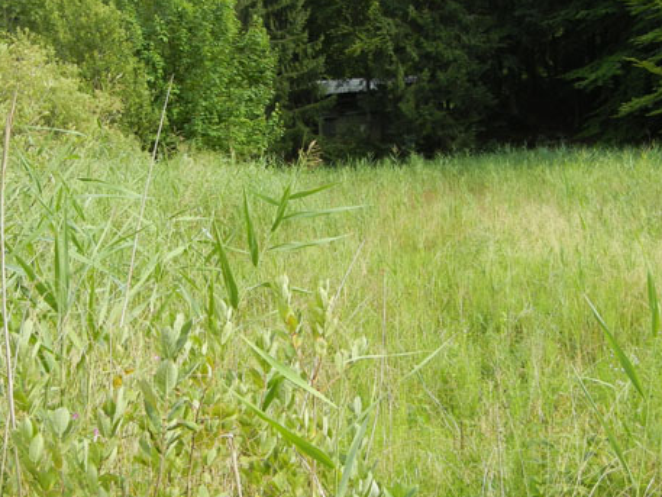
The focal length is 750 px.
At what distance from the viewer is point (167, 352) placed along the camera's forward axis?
1089 mm

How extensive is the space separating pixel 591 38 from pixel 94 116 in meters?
21.9

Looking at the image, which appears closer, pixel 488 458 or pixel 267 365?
pixel 267 365

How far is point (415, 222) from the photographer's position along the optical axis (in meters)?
7.02

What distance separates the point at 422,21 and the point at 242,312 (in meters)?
25.4

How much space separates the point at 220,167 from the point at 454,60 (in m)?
18.6

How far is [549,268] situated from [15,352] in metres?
3.90

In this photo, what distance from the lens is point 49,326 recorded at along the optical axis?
1.96m

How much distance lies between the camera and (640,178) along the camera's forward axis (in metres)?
8.53

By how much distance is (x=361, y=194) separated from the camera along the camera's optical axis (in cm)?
927

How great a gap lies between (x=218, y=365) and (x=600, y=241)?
15.0 ft

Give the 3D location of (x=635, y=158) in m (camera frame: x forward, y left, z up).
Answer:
(11.16, -4.47, 1.32)

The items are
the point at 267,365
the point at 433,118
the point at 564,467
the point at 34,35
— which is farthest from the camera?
the point at 433,118

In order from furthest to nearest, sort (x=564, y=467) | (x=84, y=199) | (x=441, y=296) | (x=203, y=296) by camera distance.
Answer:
(x=441, y=296) > (x=84, y=199) > (x=203, y=296) > (x=564, y=467)

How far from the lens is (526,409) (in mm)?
2589

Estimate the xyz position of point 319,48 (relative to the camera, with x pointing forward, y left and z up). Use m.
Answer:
(30.45, 0.49, 8.15)

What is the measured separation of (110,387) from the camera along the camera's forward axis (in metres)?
1.33

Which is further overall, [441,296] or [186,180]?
[186,180]

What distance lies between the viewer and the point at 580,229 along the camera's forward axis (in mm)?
6016

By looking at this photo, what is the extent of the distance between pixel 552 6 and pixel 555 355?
27.6 m

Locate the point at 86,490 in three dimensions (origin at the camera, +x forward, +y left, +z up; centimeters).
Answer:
(106, 35, -35)

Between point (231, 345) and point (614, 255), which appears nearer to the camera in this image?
point (231, 345)

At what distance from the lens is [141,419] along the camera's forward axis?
4.27ft
